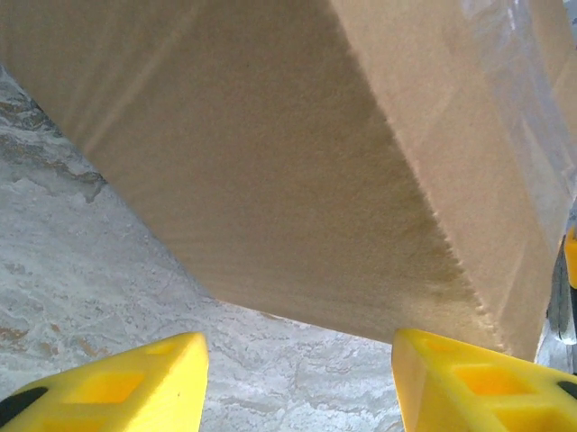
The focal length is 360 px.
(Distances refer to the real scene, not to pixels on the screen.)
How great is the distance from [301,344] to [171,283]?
106 millimetres

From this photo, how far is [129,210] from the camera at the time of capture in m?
0.190

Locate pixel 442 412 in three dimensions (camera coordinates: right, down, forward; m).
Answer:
(0.027, 0.035, 0.063)

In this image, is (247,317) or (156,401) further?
(247,317)

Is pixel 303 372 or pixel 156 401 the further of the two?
pixel 303 372

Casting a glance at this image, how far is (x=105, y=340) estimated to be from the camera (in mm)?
180

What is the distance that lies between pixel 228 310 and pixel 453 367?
0.172 m

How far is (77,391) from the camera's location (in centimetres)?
6.4

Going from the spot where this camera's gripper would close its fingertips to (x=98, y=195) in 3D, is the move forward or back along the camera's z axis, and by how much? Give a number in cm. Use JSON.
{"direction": "forward", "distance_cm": 8.8}

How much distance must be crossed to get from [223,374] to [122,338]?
0.066m

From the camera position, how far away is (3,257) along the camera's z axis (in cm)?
15.7

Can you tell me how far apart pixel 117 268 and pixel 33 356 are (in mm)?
52

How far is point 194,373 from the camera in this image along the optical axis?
0.083m

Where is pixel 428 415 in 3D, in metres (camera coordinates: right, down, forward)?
(0.027, 0.039, 0.069)

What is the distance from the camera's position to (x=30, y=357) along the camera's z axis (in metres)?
0.161

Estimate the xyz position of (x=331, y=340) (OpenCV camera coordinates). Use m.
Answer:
(0.029, 0.095, 0.271)

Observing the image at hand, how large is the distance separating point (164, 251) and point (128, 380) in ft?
0.449

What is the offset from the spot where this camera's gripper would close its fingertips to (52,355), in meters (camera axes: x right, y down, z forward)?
(-0.115, 0.031, 0.073)

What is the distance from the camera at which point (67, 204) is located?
0.566 feet

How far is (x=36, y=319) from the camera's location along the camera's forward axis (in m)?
0.163

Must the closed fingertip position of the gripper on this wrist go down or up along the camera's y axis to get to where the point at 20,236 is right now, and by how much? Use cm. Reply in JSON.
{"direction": "up", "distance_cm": 2.6}

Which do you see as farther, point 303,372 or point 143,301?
point 303,372

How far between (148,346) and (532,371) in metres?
0.079

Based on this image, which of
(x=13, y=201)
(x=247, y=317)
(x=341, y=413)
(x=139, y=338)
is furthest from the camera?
(x=341, y=413)

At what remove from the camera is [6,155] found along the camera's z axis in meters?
0.160

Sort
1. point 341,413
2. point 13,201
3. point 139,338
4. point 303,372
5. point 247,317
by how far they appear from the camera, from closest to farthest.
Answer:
1. point 13,201
2. point 139,338
3. point 247,317
4. point 303,372
5. point 341,413

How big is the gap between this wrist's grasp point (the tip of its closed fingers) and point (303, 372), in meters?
0.178
